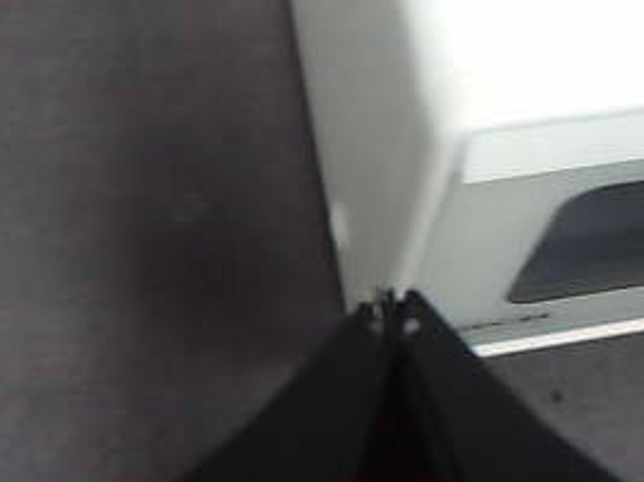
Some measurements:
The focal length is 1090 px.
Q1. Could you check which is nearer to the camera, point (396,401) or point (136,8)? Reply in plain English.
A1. Point (396,401) is nearer the lens.

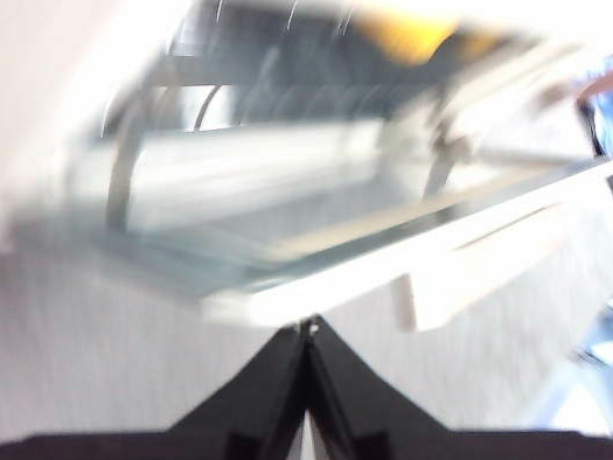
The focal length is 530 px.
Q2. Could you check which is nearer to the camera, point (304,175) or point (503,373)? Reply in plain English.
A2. Point (304,175) is nearer the lens.

